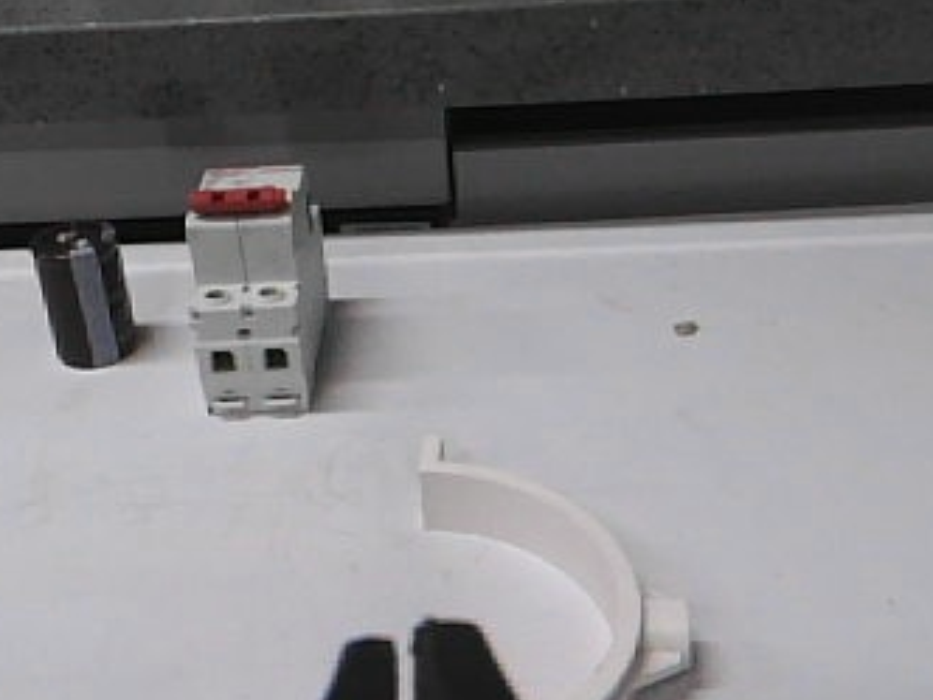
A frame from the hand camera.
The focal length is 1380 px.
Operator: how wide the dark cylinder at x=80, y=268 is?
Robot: Looks like 1.1in.
